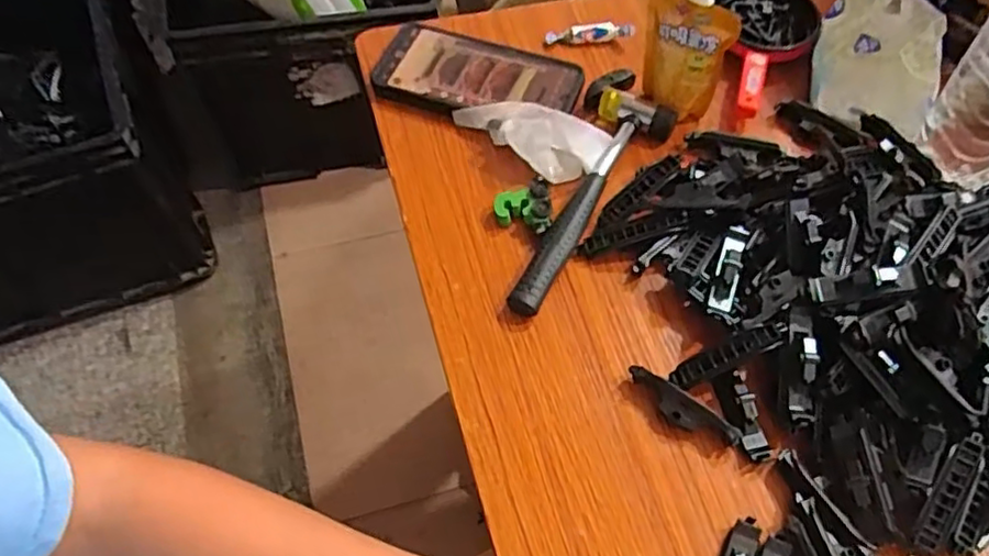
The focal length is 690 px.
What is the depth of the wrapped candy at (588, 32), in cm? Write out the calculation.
Edges: (543, 39), (633, 29)
Physical size across the view: about 7.9 cm
Size in the image = sqrt((633 - 543)^2 + (39 - 29)^2) = 91 px
Distance = focal length * physical size / size in the image = 690 * 7.9 / 91 = 59.9 cm
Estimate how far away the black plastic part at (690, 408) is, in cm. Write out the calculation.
Edges: (629, 374), (738, 445)
Physical size across the view: about 8.3 cm
Size in the image = sqrt((738 - 629)^2 + (445 - 374)^2) = 130 px
Distance = focal length * physical size / size in the image = 690 * 8.3 / 130 = 44.1 cm
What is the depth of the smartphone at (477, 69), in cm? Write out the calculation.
Edges: (382, 56), (577, 105)
Physical size across the view: about 16.3 cm
Size in the image = sqrt((577 - 382)^2 + (105 - 56)^2) = 201 px
Distance = focal length * physical size / size in the image = 690 * 16.3 / 201 = 56.0 cm
